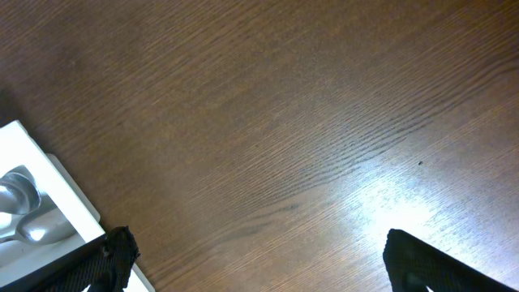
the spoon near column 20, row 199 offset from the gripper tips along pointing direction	0.124 meters
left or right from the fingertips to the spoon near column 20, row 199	Left
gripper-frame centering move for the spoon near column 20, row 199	Left 0.219 meters, down 0.075 meters
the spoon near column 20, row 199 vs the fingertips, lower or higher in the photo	Higher
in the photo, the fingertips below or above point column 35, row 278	Above
